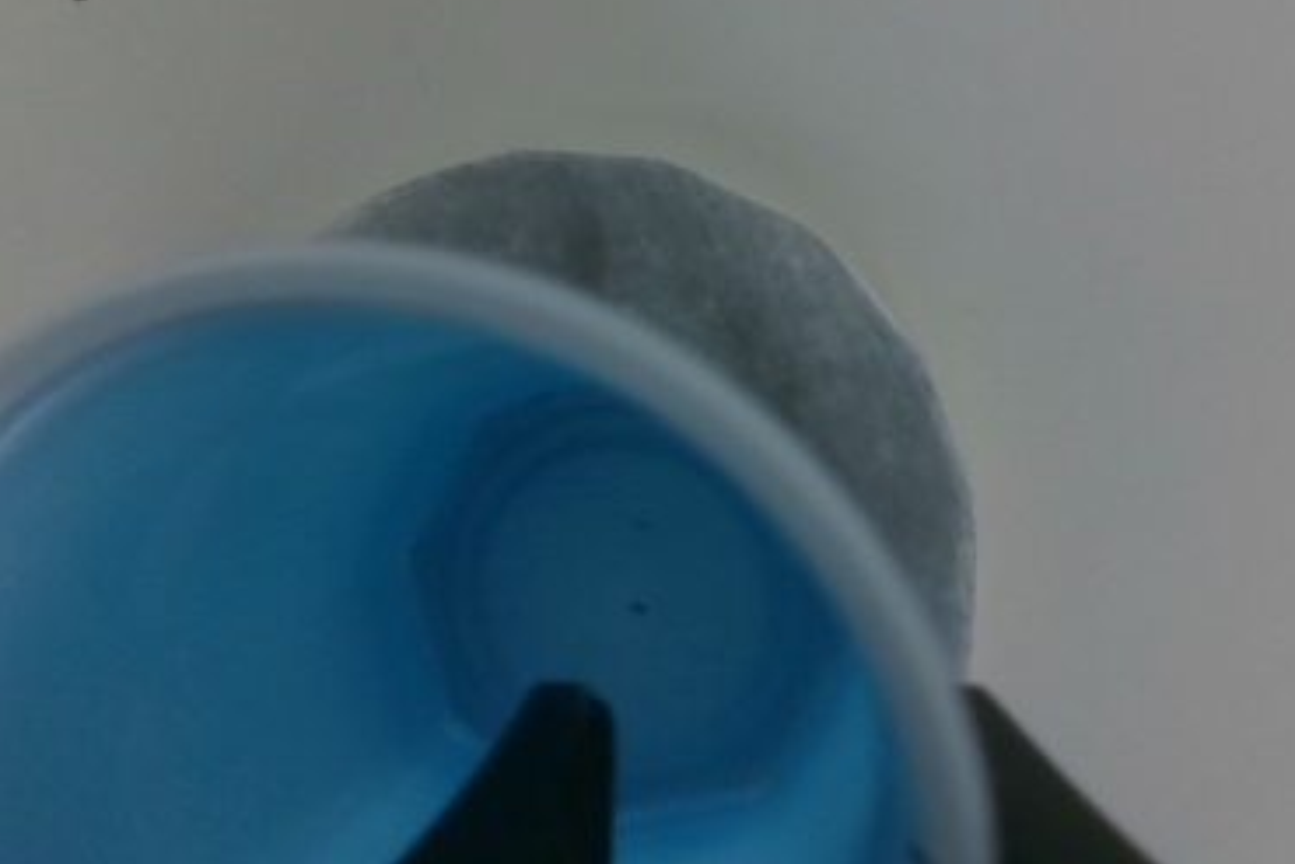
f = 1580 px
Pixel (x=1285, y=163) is 0.0 inches above the table.
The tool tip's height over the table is 2.3 inches.
